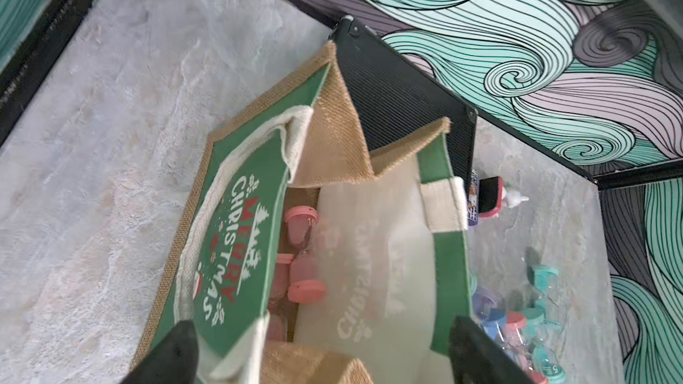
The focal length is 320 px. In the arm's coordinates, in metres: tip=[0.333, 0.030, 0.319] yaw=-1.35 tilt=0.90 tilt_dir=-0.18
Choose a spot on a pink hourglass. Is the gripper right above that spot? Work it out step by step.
Pink hourglass: pixel (304, 271)
Where the gripper would land: (259, 304)
Offset right in the image ≈ 0.105 m
Offset up in the image ≈ 0.012 m
Image right, in the arm's axes = (cos(yaw), sin(yaw)) = (cos(-1.35), sin(-1.35)) = (0.219, -0.976)
Image up, in the arm's axes = (-sin(yaw), cos(yaw)) = (0.976, 0.219)
Move = offset right × image right + offset up × image up = 0.105 × (0.219, -0.976) + 0.012 × (0.976, 0.219) = (0.035, -0.100) m
New position = tip + move = (0.333, 0.030) + (0.035, -0.100) = (0.368, -0.070) m
Distance to move = √(0.035² + (-0.100)²) = 0.106 m
Lined up (within 0.02 m)? 0.106 ≥ 0.02, so no
